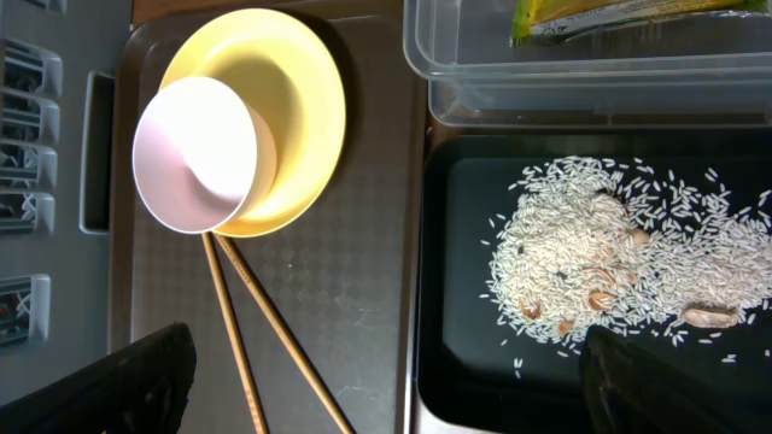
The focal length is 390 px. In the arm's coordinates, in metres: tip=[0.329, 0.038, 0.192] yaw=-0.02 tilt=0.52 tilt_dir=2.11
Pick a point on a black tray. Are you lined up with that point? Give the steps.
Black tray: pixel (473, 392)
Spot straight below the gripper: (464, 265)
Error right in the image ≈ 0.007 m
Error up in the image ≈ -0.091 m
Image right, in the arm's axes = (cos(yaw), sin(yaw)) = (cos(-0.02), sin(-0.02)) = (1.000, -0.020)
Image up, in the arm's axes = (-sin(yaw), cos(yaw)) = (0.020, 1.000)
Move = error right * image right + error up * image up = 0.007 * (1.000, -0.020) + (-0.091) * (0.020, 1.000) = (0.005, -0.091) m
Goal = tip + move = (0.329, 0.038) + (0.005, -0.091) = (0.334, -0.053) m
Length of the move = sqrt(0.005^2 + (-0.091)^2) = 0.091 m
Lined up (within 0.02 m)? 0.091 >= 0.02, so no
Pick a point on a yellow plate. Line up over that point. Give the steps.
Yellow plate: pixel (256, 48)
Spot straight below the gripper: (464, 265)
Error right in the image ≈ -0.173 m
Error up in the image ≈ 0.178 m
Image right, in the arm's axes = (cos(yaw), sin(yaw)) = (cos(-0.02), sin(-0.02)) = (1.000, -0.020)
Image up, in the arm's axes = (-sin(yaw), cos(yaw)) = (0.020, 1.000)
Move = error right * image right + error up * image up = -0.173 * (1.000, -0.020) + 0.178 * (0.020, 1.000) = (-0.169, 0.181) m
Goal = tip + move = (0.329, 0.038) + (-0.169, 0.181) = (0.160, 0.219) m
Length of the move = sqrt((-0.169)^2 + 0.181^2) = 0.248 m
Lined up before the move (within 0.02 m)? 0.248 >= 0.02, so no
